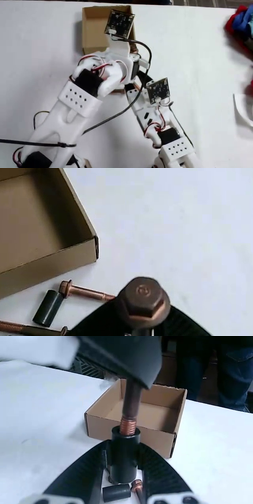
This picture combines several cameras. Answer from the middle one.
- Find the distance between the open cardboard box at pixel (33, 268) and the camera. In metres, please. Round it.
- Around 0.26 metres.
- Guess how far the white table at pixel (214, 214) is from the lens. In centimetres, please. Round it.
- Approximately 38 centimetres.
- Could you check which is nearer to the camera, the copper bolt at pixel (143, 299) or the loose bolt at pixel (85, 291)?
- The copper bolt is the nearer one.
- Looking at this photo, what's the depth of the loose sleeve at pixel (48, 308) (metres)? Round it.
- Estimated at 0.27 metres.
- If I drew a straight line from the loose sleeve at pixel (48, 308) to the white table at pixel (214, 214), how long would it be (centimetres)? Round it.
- Around 25 centimetres, point to point.
